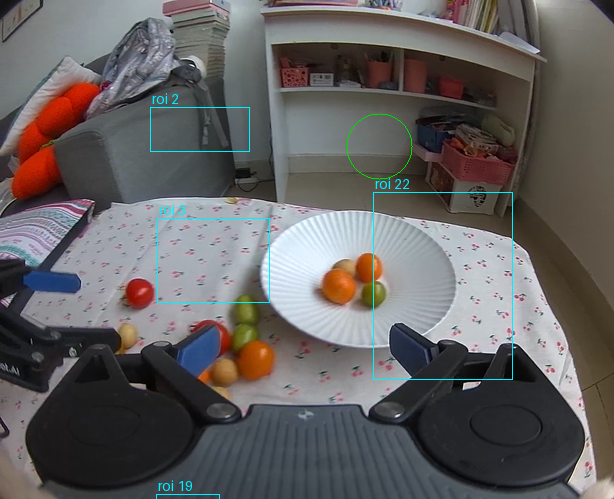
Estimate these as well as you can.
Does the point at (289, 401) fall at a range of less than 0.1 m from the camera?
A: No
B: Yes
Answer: A
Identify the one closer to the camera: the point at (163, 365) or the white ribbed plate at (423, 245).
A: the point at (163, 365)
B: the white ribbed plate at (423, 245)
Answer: A
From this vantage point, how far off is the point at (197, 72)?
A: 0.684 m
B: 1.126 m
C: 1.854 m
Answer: A
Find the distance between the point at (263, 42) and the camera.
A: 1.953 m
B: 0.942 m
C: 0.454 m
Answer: B
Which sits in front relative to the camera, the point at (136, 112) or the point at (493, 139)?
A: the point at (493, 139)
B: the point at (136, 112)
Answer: B
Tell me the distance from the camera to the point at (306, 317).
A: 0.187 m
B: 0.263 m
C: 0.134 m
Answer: B
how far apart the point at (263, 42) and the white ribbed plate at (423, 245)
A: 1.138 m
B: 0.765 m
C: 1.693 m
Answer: A
